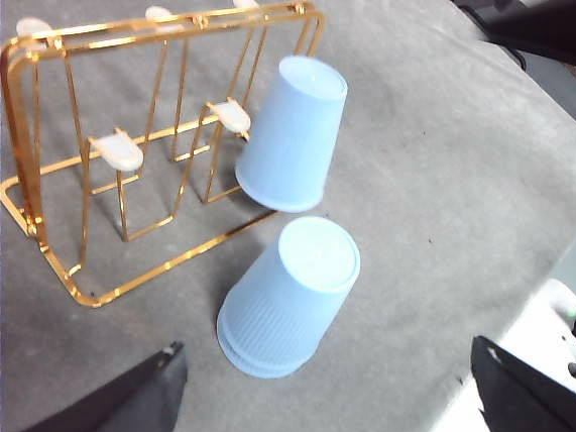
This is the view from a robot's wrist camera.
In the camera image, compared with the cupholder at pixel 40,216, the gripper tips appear lower.
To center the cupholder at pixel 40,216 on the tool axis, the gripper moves 20.2 centimetres left and 2.4 centimetres down.
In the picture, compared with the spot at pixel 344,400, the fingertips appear higher.
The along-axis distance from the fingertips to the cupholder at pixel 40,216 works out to 20.0 centimetres.
